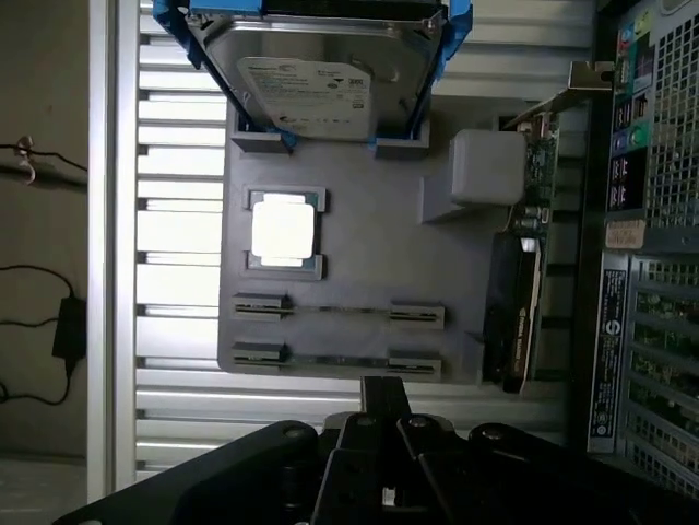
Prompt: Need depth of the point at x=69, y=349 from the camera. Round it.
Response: 1.22 meters

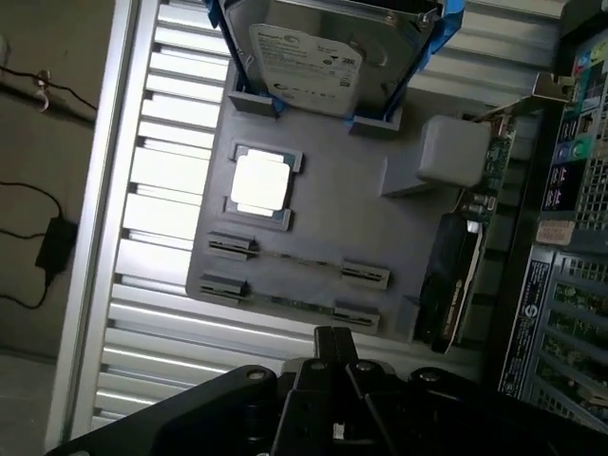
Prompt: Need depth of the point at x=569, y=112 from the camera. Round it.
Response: 0.28 meters

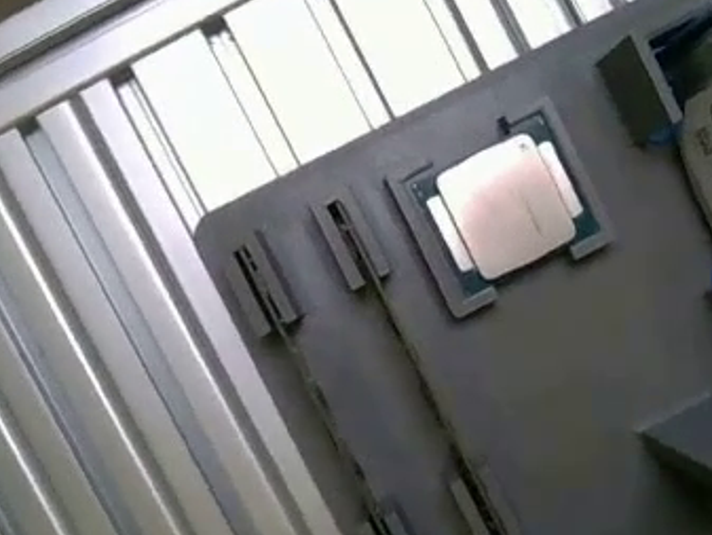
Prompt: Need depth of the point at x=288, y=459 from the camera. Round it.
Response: 0.31 meters

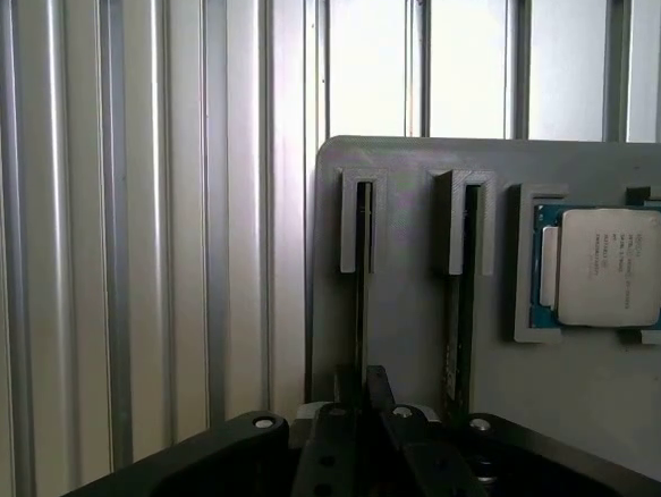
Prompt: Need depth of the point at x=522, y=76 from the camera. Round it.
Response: 0.18 meters

